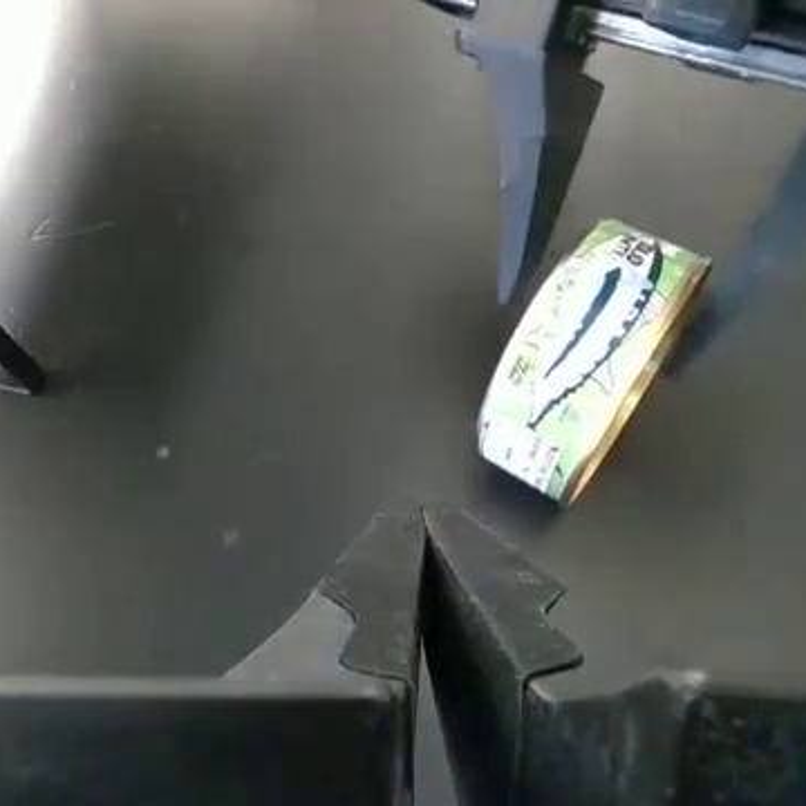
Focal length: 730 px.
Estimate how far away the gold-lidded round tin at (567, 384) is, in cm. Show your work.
Actual span ≈ 7.8 cm
Endpoints: (514, 476), (653, 236)
Span in the image = √((653 − 514)² + (476 − 236)²) = 277 px
Depth = focal length × actual span ÷ span in the image = 730 × 7.8 ÷ 277 = 20.6 cm
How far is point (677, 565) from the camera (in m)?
0.242
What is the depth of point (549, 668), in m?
0.060
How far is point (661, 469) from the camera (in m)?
0.256
